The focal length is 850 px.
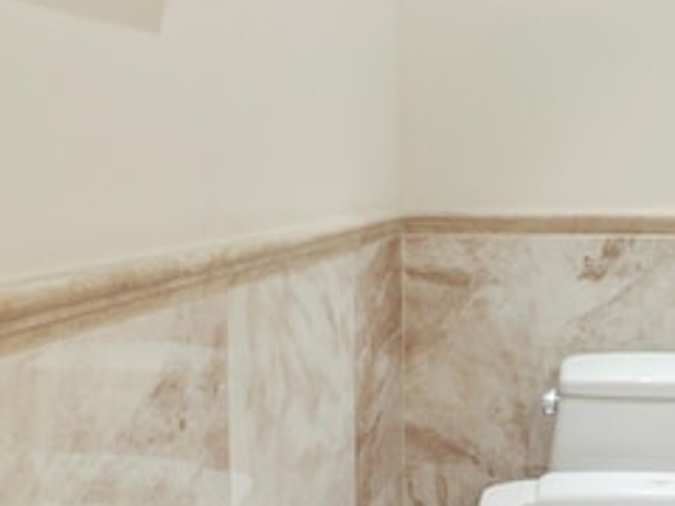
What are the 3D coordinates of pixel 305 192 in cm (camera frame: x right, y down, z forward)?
(-4, -10, 138)

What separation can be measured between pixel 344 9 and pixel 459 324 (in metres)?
0.75

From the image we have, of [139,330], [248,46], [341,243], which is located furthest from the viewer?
[341,243]

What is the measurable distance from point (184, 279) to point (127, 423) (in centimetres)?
17

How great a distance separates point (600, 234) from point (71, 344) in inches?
50.3

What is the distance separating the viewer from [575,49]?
1.81m

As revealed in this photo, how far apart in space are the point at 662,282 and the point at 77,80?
1352mm

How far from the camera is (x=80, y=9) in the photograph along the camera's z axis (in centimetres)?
84

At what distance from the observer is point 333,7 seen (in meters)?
1.50

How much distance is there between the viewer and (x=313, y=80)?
1.41m

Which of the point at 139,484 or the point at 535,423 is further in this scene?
the point at 535,423

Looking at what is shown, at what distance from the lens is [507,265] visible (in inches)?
73.6

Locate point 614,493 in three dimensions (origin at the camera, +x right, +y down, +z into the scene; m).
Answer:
(0.50, 0.44, 1.49)

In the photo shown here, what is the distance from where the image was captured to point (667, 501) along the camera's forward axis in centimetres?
145

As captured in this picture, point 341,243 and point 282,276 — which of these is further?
point 341,243

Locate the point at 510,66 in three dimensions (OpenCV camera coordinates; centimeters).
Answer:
(39, -42, 185)

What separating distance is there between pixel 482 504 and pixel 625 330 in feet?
1.61

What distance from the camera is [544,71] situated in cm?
183

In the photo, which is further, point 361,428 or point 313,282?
point 361,428

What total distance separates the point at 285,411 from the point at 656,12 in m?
1.18

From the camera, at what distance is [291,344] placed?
1.29m

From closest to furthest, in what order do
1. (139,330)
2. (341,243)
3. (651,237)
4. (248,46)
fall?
(139,330) → (248,46) → (341,243) → (651,237)

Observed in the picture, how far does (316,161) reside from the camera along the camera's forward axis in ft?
4.69
